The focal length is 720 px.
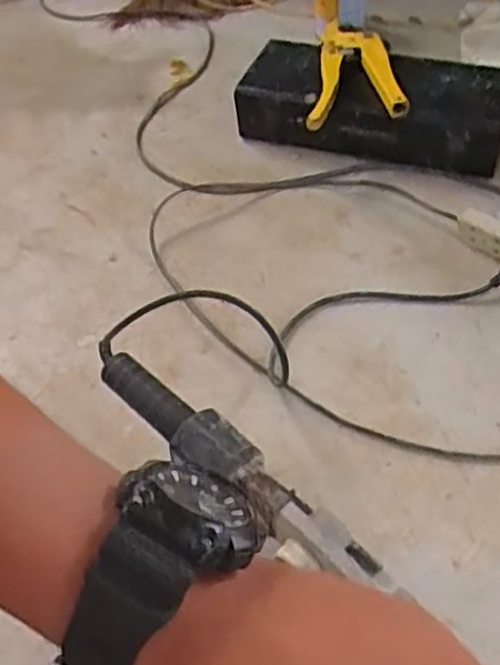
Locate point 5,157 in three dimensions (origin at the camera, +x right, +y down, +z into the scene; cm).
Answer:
(-36.1, -25.8, 107.1)

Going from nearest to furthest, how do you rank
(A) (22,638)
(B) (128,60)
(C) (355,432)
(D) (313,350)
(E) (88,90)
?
(A) (22,638)
(C) (355,432)
(D) (313,350)
(E) (88,90)
(B) (128,60)

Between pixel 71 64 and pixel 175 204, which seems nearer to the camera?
pixel 175 204

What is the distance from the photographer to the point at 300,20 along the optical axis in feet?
4.303

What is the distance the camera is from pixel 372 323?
0.803 m

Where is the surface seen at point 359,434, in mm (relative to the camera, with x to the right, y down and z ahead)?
(107, 100, 703)

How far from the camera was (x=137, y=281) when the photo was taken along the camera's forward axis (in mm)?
890

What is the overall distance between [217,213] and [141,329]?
0.695 feet

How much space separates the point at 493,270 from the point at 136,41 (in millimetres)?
812

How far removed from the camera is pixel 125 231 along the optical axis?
0.945 m

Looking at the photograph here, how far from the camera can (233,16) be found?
1.329 metres

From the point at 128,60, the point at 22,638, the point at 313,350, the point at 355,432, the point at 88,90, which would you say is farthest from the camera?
the point at 128,60

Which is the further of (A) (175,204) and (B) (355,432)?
(A) (175,204)

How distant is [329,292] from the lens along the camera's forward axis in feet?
2.742

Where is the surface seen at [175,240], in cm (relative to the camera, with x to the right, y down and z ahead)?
(-9.6, -11.8, 92.8)

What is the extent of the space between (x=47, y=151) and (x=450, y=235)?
1.980 feet

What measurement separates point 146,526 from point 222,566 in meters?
0.027

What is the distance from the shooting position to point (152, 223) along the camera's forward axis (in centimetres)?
94.7

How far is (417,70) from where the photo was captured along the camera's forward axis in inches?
39.17

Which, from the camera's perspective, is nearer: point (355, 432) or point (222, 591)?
point (222, 591)

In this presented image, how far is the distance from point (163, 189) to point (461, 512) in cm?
58.4

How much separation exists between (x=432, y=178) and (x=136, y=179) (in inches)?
16.18

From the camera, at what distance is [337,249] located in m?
0.891
